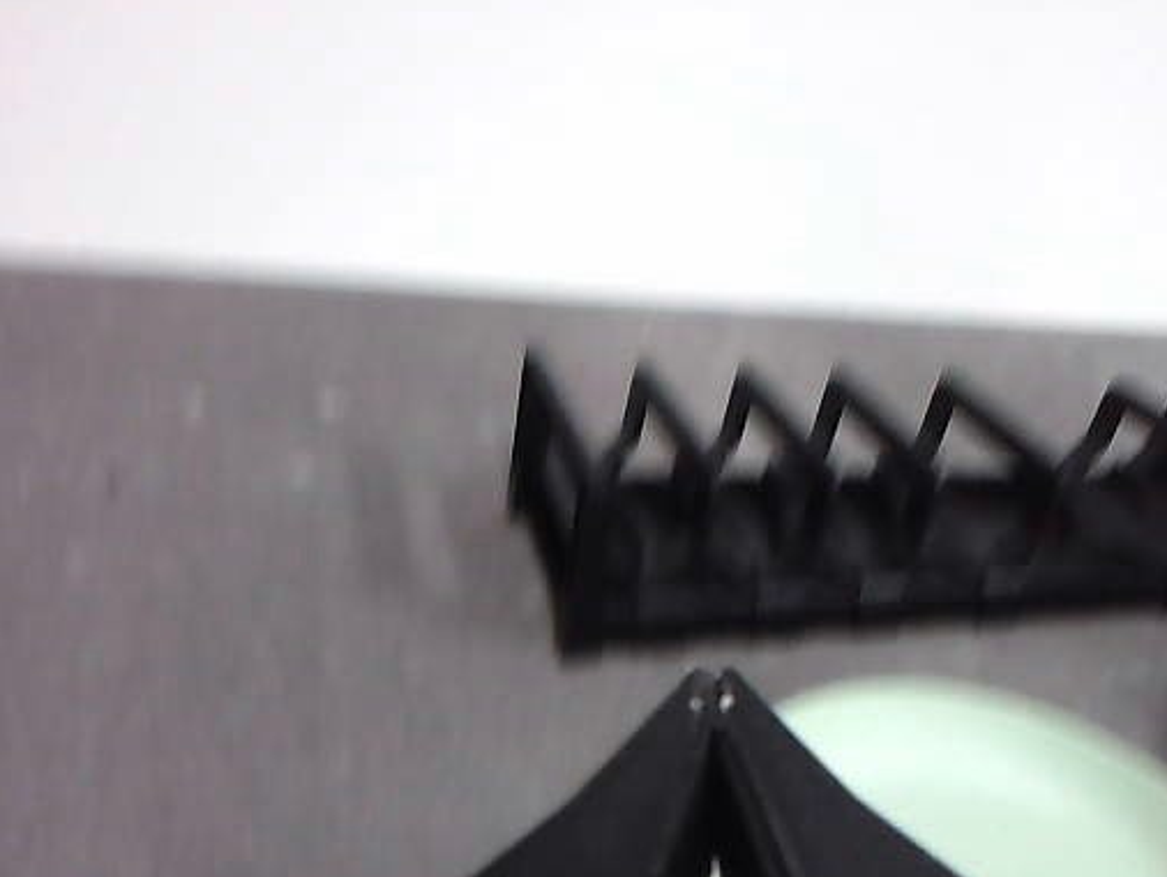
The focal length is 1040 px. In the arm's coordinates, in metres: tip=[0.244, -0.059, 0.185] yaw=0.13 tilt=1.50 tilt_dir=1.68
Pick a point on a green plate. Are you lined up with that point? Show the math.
Green plate: pixel (1034, 801)
Where the gripper would land if it went straight down: below the picture
Error right in the picture ~ 0.148 m
Error up in the picture ~ 0.189 m
Picture right, in the arm's axes = (cos(yaw), sin(yaw)) = (cos(0.13), sin(0.13)) = (0.992, 0.130)
Picture up, in the arm's axes = (-sin(yaw), cos(yaw)) = (-0.130, 0.992)
Move = error right * picture right + error up * picture up = 0.148 * (0.992, 0.130) + 0.189 * (-0.130, 0.992) = (0.122, 0.207) m
Target = tip + move = (0.244, -0.059) + (0.122, 0.207) = (0.366, 0.148) m
Distance to move = sqrt(0.122**2 + 0.207**2) = 0.240 m
Lined up (within 0.02 m)? 0.240 >= 0.02, so no
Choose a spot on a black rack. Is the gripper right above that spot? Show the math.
Black rack: pixel (697, 548)
Where the gripper would land if it went straight down: below the picture
Error right in the picture ~ 0.017 m
Error up in the picture ~ 0.269 m
Picture right, in the arm's axes = (cos(yaw), sin(yaw)) = (cos(0.13), sin(0.13)) = (0.992, 0.130)
Picture up, in the arm's axes = (-sin(yaw), cos(yaw)) = (-0.130, 0.992)
Move = error right * picture right + error up * picture up = 0.017 * (0.992, 0.130) + 0.269 * (-0.130, 0.992) = (-0.018, 0.269) m
Target = tip + move = (0.244, -0.059) + (-0.018, 0.269) = (0.226, 0.210) m
Distance to move = sqrt((-0.018)**2 + 0.269**2) = 0.270 m
Lined up (within 0.02 m)? 0.270 >= 0.02, so no
